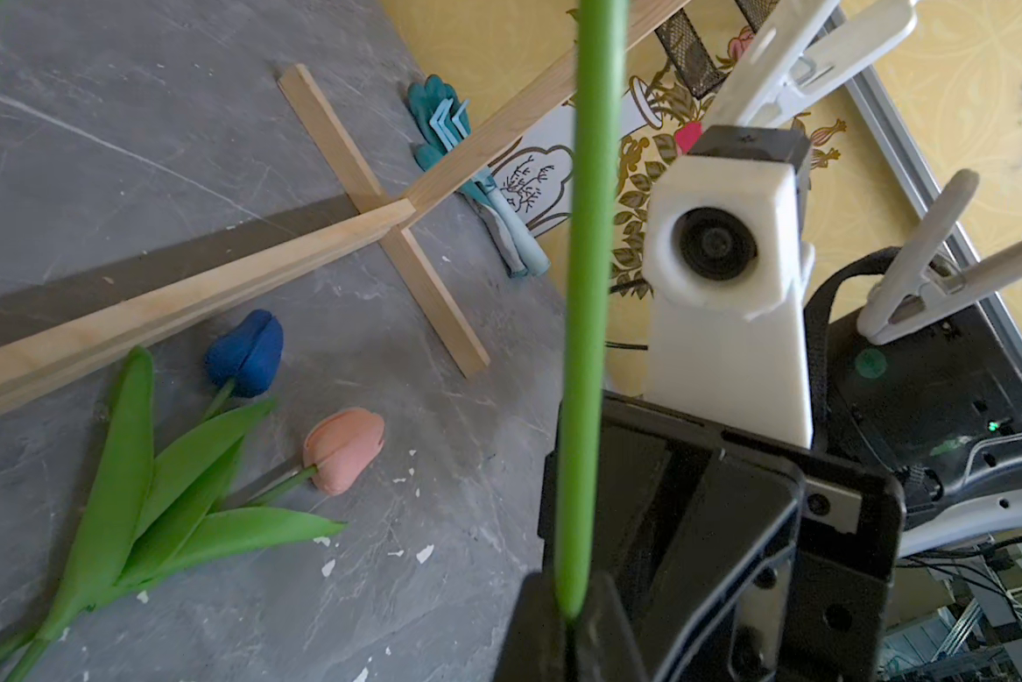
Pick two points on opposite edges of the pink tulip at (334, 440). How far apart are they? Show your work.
Actual span ≈ 3.5 cm
Edges: (317, 425), (366, 467)
Span in the image = √((366 - 317)² + (467 - 425)²) = 65 px
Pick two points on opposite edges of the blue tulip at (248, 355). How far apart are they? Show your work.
Actual span ≈ 3.2 cm
Edges: (229, 331), (271, 384)
Span in the image = √((271 - 229)² + (384 - 331)²) = 68 px
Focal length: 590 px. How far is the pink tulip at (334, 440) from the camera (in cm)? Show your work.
Distance = focal length × actual span / span in the image = 590 × 3.5 / 65 = 31.8 cm
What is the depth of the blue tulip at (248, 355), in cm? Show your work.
Distance = focal length × actual span / span in the image = 590 × 3.2 / 68 = 27.8 cm
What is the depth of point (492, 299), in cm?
58.6
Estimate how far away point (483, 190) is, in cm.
64.4
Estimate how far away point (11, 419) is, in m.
0.23
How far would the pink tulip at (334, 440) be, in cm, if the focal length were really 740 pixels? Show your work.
Distance = focal length × actual span / span in the image = 740 × 3.5 / 65 = 39.8 cm
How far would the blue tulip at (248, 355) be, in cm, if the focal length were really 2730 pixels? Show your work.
Distance = focal length × actual span / span in the image = 2730 × 3.2 / 68 = 128.5 cm
